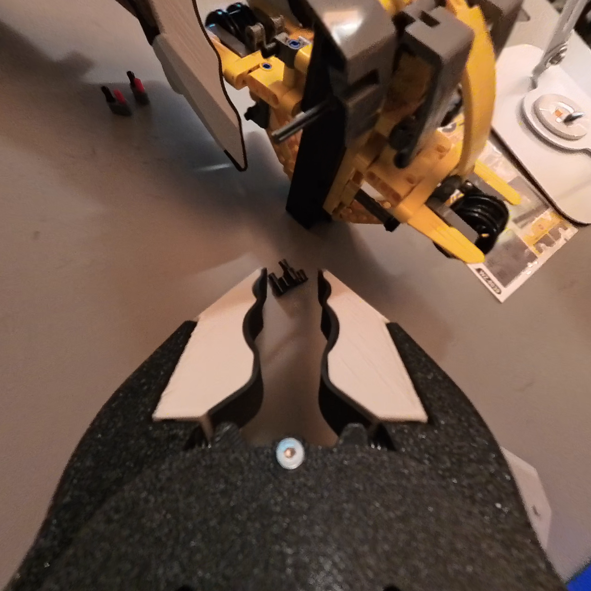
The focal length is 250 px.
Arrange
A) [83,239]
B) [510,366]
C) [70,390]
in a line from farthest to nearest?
[510,366] > [83,239] > [70,390]

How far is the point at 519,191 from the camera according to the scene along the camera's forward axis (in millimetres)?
237

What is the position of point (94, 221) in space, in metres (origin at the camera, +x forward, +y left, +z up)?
(0.167, 0.135, 0.050)

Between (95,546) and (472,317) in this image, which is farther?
(472,317)

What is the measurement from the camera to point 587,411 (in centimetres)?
18.0

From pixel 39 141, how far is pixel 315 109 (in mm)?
207

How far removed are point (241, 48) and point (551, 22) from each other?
50.1 centimetres

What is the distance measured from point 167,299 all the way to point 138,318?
0.78 inches

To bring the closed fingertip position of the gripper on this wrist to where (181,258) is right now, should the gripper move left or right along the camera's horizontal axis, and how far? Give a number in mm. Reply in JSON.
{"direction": "left", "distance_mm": 77}

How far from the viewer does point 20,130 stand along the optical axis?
0.580ft

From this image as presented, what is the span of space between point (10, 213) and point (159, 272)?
0.331ft

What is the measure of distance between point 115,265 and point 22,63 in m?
0.190

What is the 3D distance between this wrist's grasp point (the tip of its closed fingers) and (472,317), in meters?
0.144

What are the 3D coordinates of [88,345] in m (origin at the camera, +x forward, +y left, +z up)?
(0.145, 0.121, -0.029)

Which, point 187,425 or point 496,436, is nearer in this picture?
point 187,425

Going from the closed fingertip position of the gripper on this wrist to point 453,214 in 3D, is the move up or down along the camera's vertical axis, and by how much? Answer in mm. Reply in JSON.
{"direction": "up", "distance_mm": 25}

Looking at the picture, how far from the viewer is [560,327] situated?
0.199m

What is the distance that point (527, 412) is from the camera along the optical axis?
174 mm

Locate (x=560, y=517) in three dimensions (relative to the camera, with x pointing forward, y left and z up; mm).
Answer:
(156, -167, -139)

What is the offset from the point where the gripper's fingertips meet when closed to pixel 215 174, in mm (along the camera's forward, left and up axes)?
(40, 62, 80)

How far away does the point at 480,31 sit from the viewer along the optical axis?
0.089 metres

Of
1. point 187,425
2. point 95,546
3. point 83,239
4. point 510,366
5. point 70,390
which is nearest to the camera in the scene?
point 95,546

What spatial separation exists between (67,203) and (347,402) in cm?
21.5

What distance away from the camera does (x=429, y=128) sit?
92 mm

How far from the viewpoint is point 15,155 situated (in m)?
0.171

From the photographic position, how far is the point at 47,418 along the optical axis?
0.132 m

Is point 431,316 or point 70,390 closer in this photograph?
point 70,390
